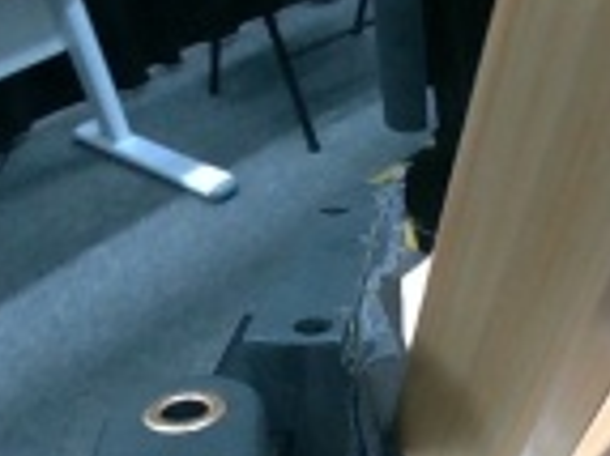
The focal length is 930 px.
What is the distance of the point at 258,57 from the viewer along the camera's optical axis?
247.0 centimetres

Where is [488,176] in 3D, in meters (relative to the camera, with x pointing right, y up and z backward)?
(0.015, 0.004, -0.073)

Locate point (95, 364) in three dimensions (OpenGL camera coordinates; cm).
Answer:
(-32.7, -22.4, -158.5)

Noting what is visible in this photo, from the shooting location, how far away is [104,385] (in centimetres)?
154.0

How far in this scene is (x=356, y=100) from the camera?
217.5cm

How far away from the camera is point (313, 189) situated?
1890mm

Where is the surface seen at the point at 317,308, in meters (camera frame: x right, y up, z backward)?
(0.001, -0.007, -0.086)

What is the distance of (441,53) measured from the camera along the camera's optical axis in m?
1.517

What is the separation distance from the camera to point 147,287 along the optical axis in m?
1.736

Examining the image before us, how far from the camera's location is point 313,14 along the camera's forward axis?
2625mm

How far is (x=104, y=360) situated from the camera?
5.229 feet

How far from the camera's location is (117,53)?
7.810 ft
